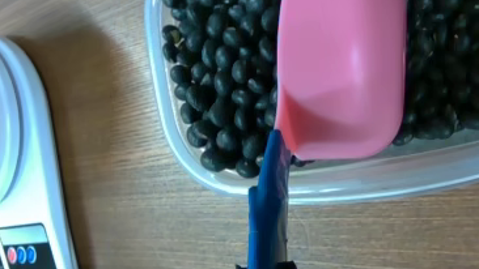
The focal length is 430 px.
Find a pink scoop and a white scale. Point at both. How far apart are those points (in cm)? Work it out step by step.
Pink scoop: at (343, 7), depth ≈ 12.7 cm
White scale: at (11, 233), depth ≈ 33.2 cm
Gap in the image plane ≈ 25.5 cm
Depth gap = 33.2 - 12.7 = 20.5 cm
Distance = sqrt(gap in the image plane^2 + depth gap^2) = sqrt(25.5^2 + 20.5^2) = 32.7 cm
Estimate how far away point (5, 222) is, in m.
0.334
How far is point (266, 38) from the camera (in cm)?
16.1
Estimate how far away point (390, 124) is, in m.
0.131
